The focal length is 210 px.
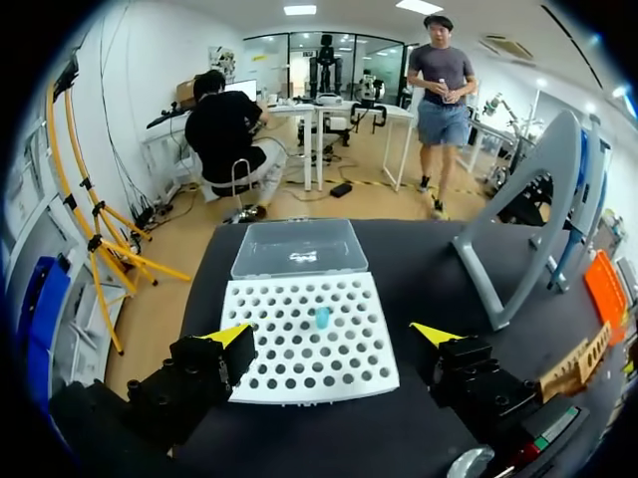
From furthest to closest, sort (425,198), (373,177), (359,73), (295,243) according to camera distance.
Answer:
(359,73) → (373,177) → (425,198) → (295,243)

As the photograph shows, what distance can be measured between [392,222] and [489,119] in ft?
17.10

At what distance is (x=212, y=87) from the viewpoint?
0.76 meters

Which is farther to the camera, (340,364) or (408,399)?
(408,399)

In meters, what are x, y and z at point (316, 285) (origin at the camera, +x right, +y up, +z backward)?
(-0.011, -0.030, -0.177)

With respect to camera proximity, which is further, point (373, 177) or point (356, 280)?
point (373, 177)

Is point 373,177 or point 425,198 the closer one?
point 425,198

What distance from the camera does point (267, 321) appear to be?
151 millimetres

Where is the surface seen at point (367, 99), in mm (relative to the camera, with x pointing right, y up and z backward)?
(268, 1070, -1210)

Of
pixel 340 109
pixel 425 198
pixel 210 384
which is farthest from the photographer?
pixel 425 198

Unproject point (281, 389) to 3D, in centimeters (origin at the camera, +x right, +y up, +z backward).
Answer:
(-3.2, -9.4, -11.7)

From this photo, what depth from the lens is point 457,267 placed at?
0.916ft

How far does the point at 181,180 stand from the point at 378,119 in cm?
209.5

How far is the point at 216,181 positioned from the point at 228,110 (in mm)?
417

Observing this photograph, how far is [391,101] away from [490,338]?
18.909ft

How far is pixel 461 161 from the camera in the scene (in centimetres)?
258.6

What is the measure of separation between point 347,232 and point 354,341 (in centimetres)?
15.4

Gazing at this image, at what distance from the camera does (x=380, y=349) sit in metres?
0.14

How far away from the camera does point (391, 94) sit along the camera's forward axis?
13.478ft

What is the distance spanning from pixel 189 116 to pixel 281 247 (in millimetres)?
1181

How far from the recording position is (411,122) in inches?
53.02

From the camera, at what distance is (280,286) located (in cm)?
17.3

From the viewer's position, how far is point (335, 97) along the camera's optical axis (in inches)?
47.09
